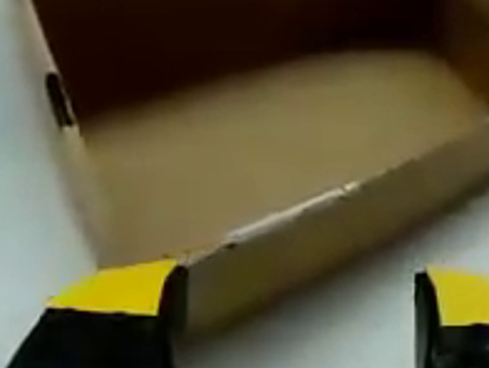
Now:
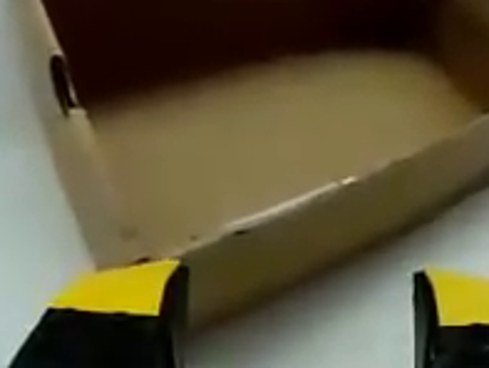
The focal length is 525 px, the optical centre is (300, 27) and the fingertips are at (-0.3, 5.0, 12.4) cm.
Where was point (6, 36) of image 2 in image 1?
[6, 49]
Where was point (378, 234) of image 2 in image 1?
[385, 235]
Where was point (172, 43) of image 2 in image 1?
[170, 53]
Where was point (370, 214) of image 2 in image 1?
[375, 216]
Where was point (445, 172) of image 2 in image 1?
[453, 172]
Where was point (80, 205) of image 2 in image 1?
[81, 211]
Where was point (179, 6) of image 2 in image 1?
[174, 17]
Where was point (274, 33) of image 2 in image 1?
[278, 36]
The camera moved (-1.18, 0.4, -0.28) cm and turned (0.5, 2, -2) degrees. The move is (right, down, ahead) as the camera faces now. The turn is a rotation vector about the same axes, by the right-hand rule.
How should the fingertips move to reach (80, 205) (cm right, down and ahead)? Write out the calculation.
Same point in image 1: (81, 211)
Lens distortion: too large to triangulate
Depth by eye ~ 20.4 cm
Right of the camera ~ -9.5 cm
Down from the camera ~ 7.7 cm
From the fingertips = (right, down, depth) - fingertips = (-9.5, 7.7, 20.4) - (-0.3, 5.0, 12.4) = (-9.2, 2.7, 8.0) cm
Between the fingers? no
